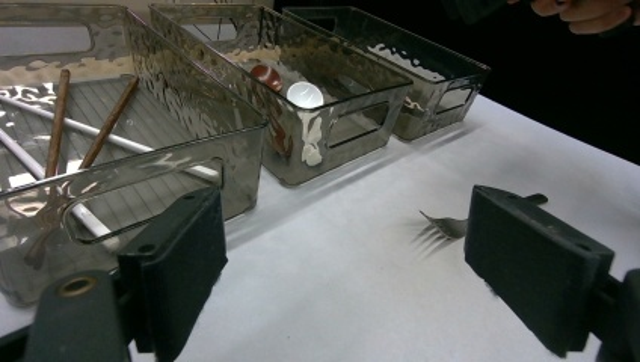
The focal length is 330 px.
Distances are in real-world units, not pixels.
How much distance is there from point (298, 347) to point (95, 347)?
15.2 centimetres

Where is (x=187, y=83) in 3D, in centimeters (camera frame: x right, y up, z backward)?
(-11.3, 8.4, -28.0)

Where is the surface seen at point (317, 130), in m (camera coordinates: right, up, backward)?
(-0.002, 0.040, -0.255)

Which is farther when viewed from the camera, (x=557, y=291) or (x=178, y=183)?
(x=178, y=183)

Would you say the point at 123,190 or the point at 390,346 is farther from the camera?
the point at 123,190

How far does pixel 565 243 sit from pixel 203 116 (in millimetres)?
269

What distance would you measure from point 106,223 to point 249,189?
0.315 ft

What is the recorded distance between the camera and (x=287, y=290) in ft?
0.675

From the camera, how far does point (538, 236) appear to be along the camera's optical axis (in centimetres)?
7.3

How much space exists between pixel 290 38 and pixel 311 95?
12.5cm

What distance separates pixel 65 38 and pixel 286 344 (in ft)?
1.179

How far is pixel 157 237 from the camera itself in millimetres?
68

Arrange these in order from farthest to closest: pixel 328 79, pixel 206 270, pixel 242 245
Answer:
1. pixel 328 79
2. pixel 242 245
3. pixel 206 270

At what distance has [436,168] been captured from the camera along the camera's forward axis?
0.356 metres

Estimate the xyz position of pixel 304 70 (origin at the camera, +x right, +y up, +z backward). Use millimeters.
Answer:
(-22, 154, -452)

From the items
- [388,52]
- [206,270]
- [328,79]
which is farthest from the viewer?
[388,52]

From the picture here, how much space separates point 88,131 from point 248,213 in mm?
158

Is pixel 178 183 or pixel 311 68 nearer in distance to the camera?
pixel 178 183

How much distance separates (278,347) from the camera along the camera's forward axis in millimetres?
178

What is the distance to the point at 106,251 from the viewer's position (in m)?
0.179

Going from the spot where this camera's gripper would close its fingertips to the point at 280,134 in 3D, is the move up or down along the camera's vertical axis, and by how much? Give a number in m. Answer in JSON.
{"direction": "up", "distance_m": 0.044}

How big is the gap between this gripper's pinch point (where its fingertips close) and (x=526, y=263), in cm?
5.5

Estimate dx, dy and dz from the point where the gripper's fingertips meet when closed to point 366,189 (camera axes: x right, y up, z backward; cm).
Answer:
(3.3, 0.0, -18.9)

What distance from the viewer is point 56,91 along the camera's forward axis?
12.75 inches

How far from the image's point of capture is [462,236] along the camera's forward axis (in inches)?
10.96

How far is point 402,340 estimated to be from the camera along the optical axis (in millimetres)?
195

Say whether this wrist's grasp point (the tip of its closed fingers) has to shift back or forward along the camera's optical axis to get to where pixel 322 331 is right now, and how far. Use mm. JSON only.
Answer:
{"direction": "forward", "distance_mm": 77}
